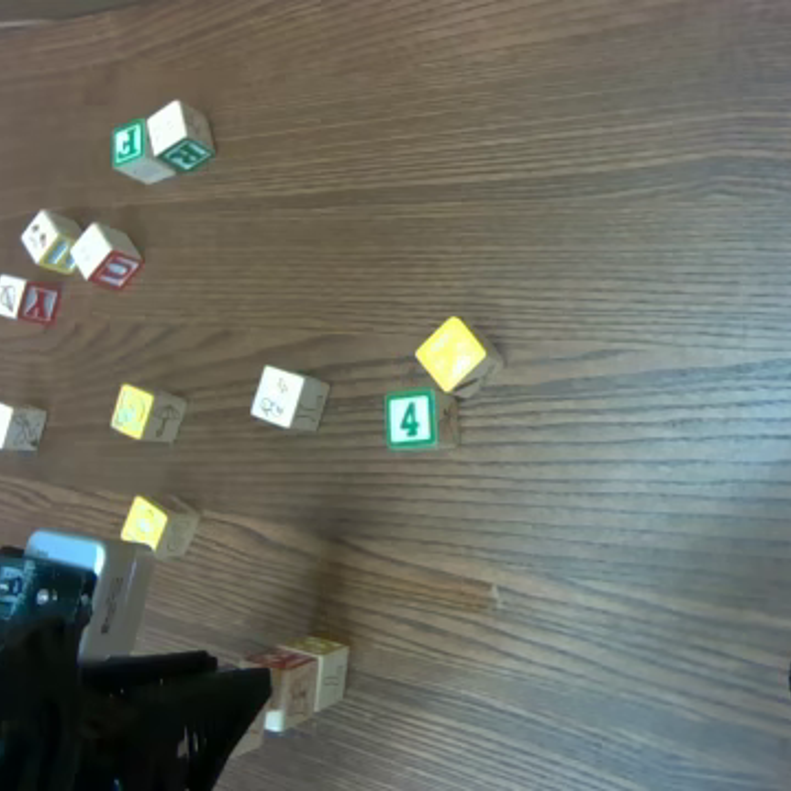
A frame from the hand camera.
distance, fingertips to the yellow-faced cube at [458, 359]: 27.9 centimetres
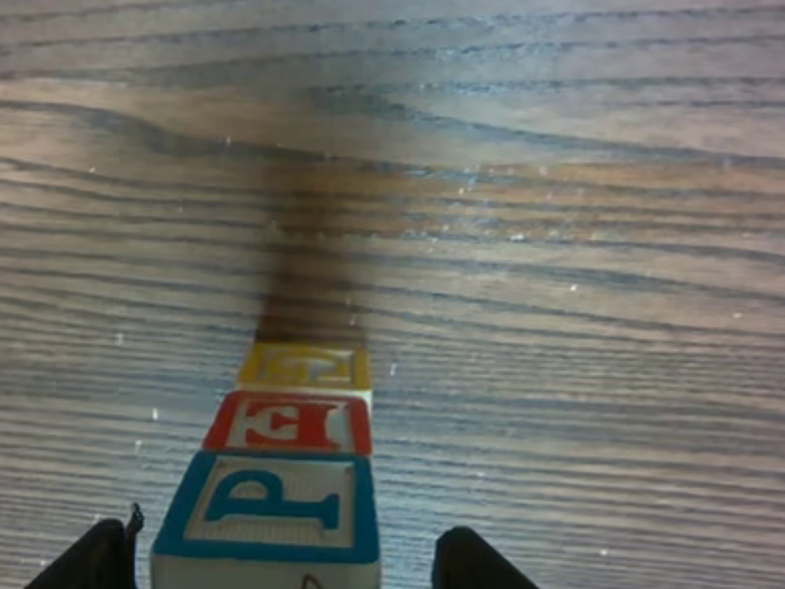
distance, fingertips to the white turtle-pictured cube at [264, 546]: 1.4 centimetres
